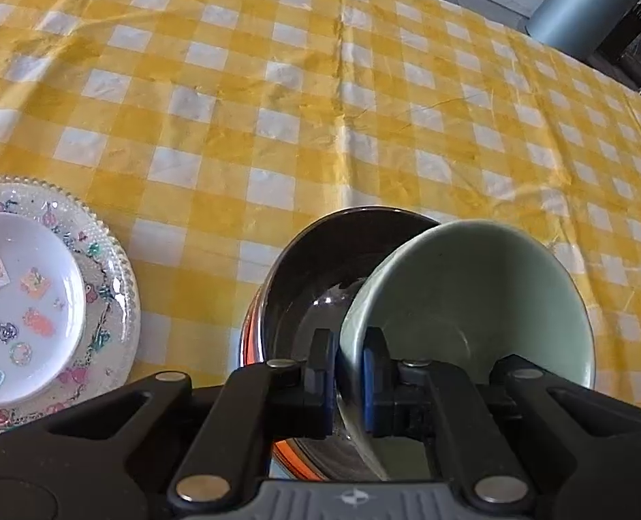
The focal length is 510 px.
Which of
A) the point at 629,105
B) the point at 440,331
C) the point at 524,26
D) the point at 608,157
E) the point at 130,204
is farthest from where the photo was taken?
the point at 524,26

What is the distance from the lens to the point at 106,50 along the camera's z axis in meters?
0.341

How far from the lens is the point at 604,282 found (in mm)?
409

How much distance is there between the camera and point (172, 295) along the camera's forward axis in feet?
0.903

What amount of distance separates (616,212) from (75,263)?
496mm

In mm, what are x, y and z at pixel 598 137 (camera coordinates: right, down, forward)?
(333, -144, 533)

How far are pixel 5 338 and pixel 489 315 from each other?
221 millimetres

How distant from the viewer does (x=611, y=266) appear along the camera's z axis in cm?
42.2

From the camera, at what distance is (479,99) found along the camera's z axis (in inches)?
18.61

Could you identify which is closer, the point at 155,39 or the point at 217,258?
the point at 217,258

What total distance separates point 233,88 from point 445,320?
256 mm

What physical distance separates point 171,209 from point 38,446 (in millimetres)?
245

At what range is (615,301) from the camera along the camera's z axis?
0.401 meters

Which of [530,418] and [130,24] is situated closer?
[530,418]

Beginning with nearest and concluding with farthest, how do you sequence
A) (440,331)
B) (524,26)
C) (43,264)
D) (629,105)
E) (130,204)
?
(440,331)
(43,264)
(130,204)
(629,105)
(524,26)

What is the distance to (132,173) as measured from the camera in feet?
0.989

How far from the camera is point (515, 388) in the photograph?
0.094 m

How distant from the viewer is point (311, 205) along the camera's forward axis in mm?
339

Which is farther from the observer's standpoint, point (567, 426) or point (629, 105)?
point (629, 105)

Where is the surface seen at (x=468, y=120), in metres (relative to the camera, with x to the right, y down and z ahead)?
(0.138, -0.129, 0.447)

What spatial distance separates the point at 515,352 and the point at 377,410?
0.349 feet

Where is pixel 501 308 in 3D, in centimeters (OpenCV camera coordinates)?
(6.8, 1.9, 18.4)

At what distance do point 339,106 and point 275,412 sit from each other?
0.330 meters
